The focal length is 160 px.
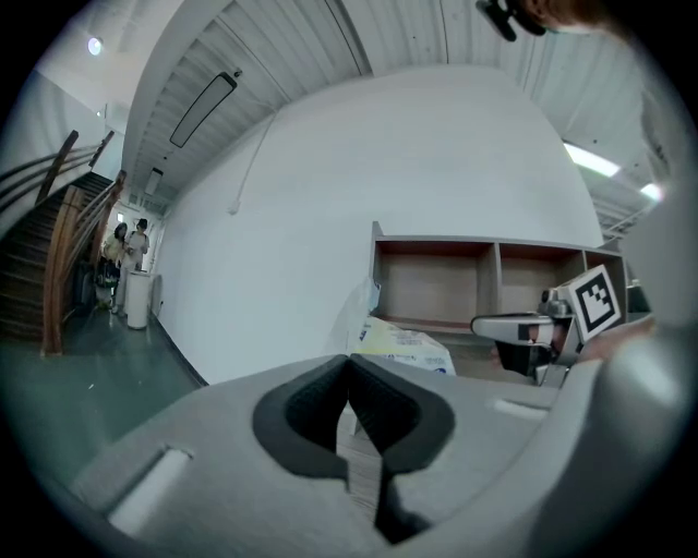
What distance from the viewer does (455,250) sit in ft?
1.34

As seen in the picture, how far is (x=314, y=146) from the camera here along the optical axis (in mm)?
786

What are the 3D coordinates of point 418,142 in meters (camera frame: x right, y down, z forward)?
(0.298, -0.593, 0.569)

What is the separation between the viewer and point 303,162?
788mm

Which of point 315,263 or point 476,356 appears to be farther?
point 315,263

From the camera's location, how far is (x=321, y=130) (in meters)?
0.80

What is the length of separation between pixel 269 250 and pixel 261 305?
0.891 feet

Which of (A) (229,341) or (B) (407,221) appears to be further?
(A) (229,341)

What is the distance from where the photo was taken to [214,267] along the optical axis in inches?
37.05

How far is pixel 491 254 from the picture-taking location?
0.33 m

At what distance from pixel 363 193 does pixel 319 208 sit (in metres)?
0.21

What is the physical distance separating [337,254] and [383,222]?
8.10 inches

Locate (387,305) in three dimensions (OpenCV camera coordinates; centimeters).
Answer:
(12.0, 8.9, 51.0)

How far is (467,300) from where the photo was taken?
0.43m

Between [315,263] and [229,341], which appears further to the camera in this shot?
[229,341]

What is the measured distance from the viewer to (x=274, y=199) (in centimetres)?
81.2

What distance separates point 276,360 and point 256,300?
0.30 meters
